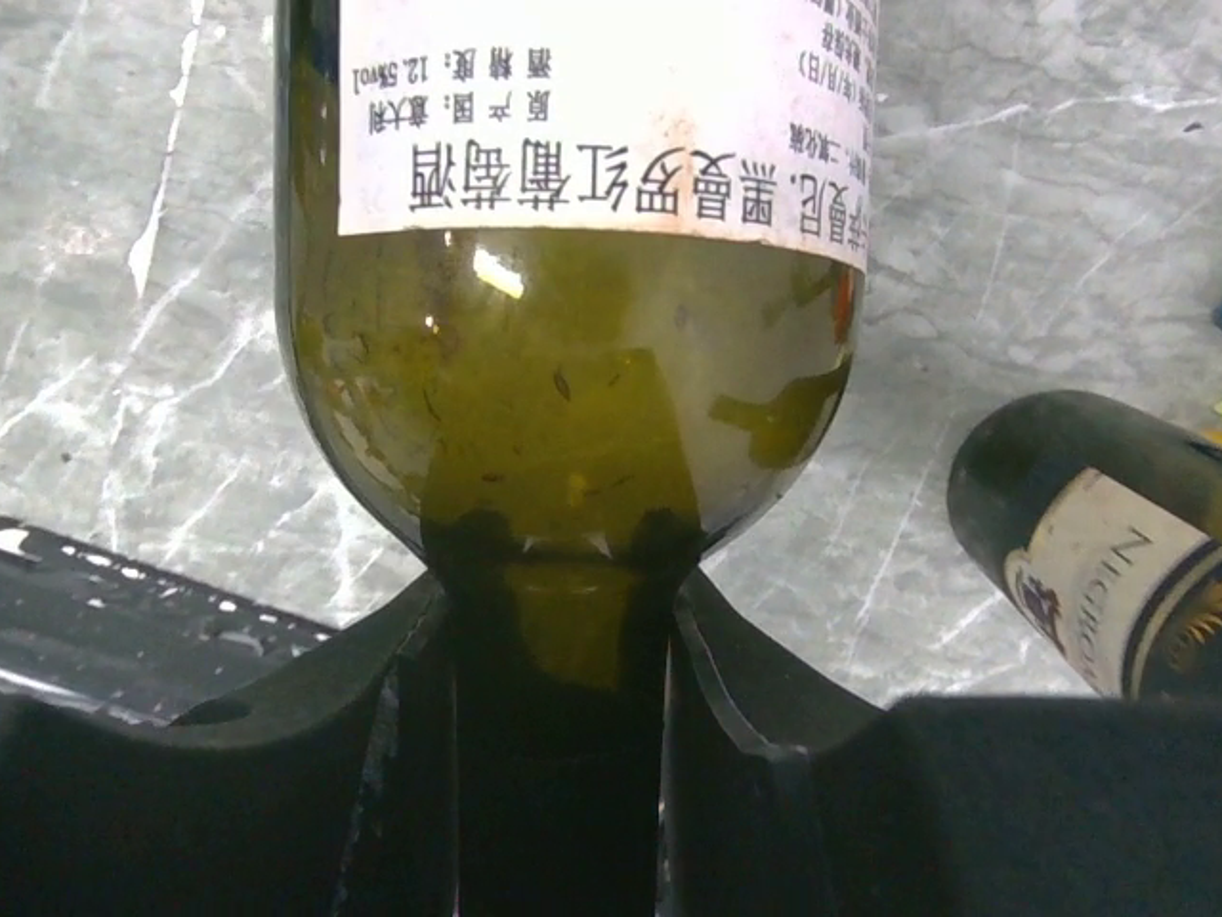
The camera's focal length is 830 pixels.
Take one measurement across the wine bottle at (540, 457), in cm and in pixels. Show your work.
True span ≈ 5.9 cm
Endpoints: (327, 457), (808, 457)
Span in the image = 808 − 327 = 481 px
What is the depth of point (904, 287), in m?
0.283
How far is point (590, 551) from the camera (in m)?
0.097
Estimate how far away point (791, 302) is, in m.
0.088
